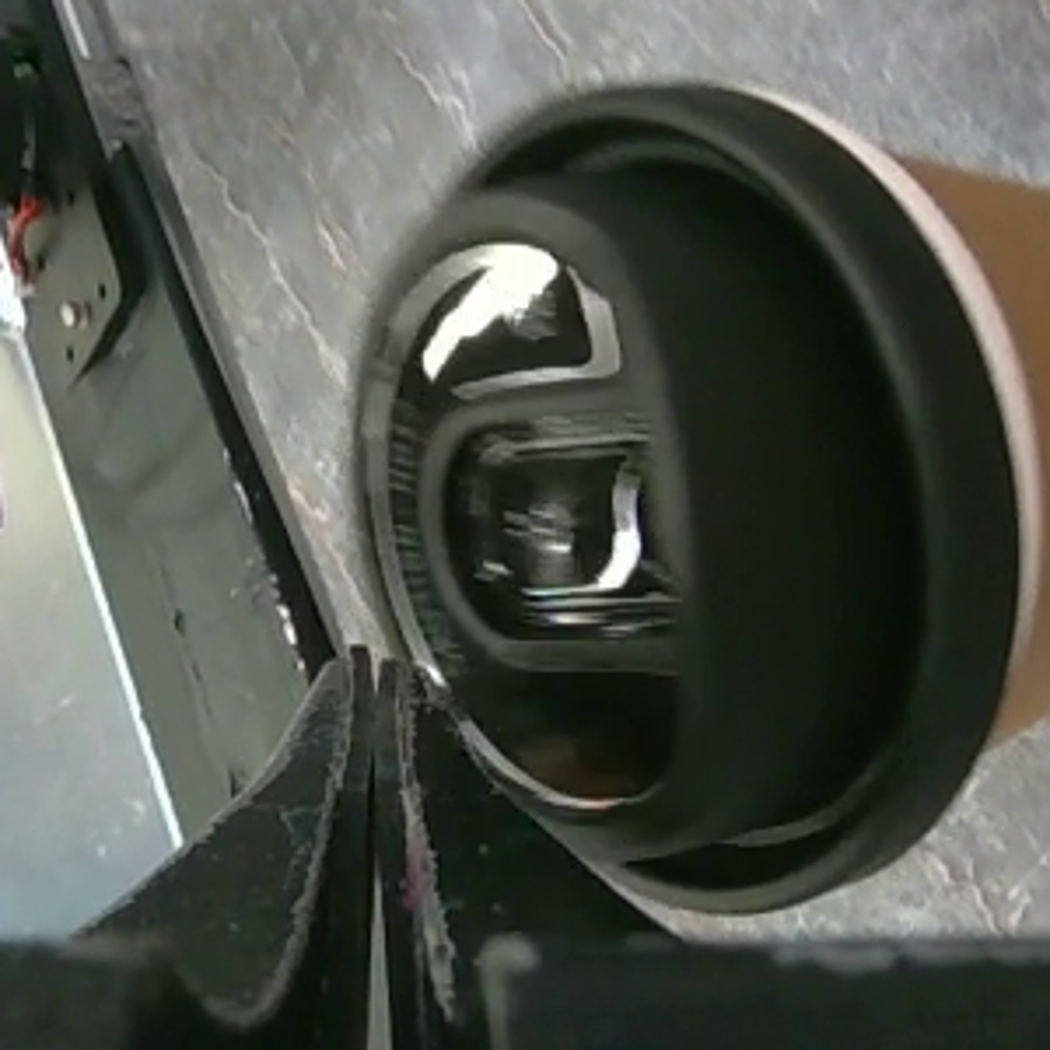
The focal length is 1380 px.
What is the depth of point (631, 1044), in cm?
3.5
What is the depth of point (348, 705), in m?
0.128
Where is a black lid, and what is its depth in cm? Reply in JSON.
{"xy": [687, 453], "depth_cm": 11.5}
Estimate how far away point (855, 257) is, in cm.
11.6
